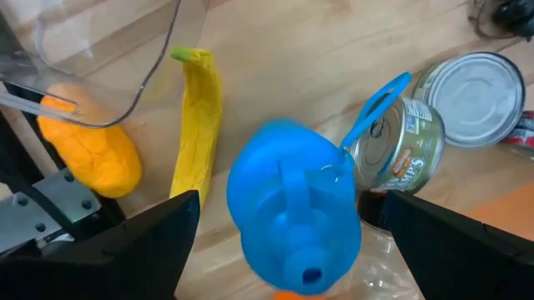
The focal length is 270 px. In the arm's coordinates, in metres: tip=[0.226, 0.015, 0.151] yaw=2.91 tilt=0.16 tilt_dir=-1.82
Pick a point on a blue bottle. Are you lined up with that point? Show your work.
Blue bottle: at (292, 187)
Where the gripper would land: (294, 199)
Error right in the picture ~ -0.002 m
Error up in the picture ~ 0.010 m
Picture right, in the arm's axes = (cos(yaw), sin(yaw)) = (cos(2.91), sin(2.91)) = (-0.973, 0.230)
Picture up, in the arm's axes = (-sin(yaw), cos(yaw)) = (-0.230, -0.973)
Move = error right * picture right + error up * picture up = -0.002 * (-0.973, 0.230) + 0.010 * (-0.230, -0.973) = (0.000, -0.010) m
Target = tip + move = (0.226, 0.015) + (0.000, -0.010) = (0.226, 0.005) m
Length of the move = sqrt(0.000**2 + (-0.010)**2) = 0.010 m
Lined up (within 0.02 m)? 0.010 < 0.02, so yes
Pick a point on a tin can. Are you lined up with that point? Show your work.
Tin can: at (397, 149)
Where the gripper would land: (294, 199)
Error right in the picture ~ 0.082 m
Error up in the picture ~ 0.005 m
Picture right, in the arm's axes = (cos(yaw), sin(yaw)) = (cos(2.91), sin(2.91)) = (-0.973, 0.230)
Picture up, in the arm's axes = (-sin(yaw), cos(yaw)) = (-0.230, -0.973)
Move = error right * picture right + error up * picture up = 0.082 * (-0.973, 0.230) + 0.005 * (-0.230, -0.973) = (-0.081, 0.014) m
Target = tip + move = (0.226, 0.015) + (-0.081, 0.014) = (0.145, 0.029) m
Length of the move = sqrt((-0.081)**2 + 0.014**2) = 0.082 m
Lined up (within 0.02 m)? 0.082 >= 0.02, so no
